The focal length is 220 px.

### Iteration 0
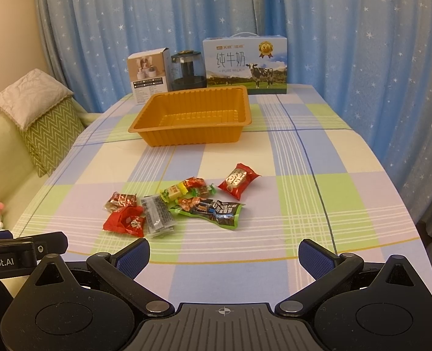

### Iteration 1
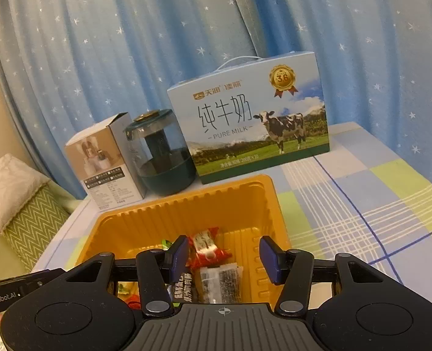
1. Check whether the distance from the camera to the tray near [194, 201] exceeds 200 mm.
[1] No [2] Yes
[2]
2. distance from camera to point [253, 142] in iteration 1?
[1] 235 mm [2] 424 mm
[2]
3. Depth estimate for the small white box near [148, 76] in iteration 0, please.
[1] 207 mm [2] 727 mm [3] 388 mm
[2]
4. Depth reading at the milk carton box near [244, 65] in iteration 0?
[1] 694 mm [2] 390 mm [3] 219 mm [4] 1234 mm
[1]
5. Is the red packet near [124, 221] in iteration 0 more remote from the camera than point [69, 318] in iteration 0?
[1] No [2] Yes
[2]
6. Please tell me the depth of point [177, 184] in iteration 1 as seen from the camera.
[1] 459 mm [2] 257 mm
[1]
